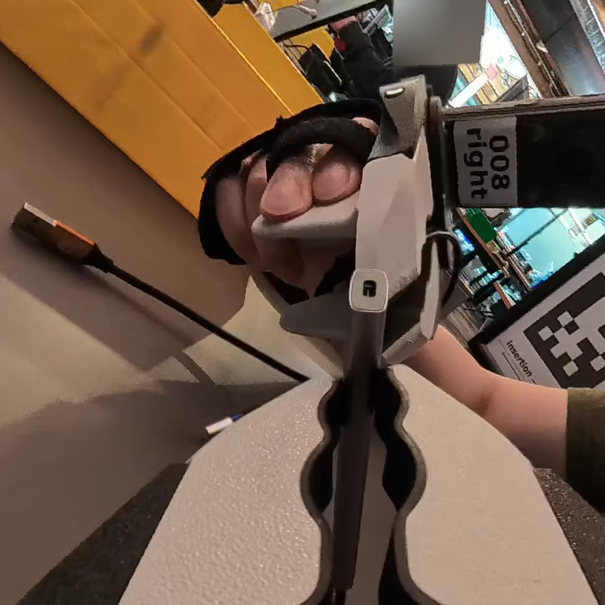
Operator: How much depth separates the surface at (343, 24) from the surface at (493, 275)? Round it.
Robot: 196 centimeters
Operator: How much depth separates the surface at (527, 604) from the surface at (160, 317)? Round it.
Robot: 23 centimeters
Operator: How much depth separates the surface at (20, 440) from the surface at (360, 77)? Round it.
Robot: 240 centimeters
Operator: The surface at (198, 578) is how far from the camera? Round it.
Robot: 7 centimeters
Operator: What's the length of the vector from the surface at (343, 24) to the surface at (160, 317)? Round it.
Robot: 278 centimeters
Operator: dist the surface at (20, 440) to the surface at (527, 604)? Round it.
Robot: 17 centimeters
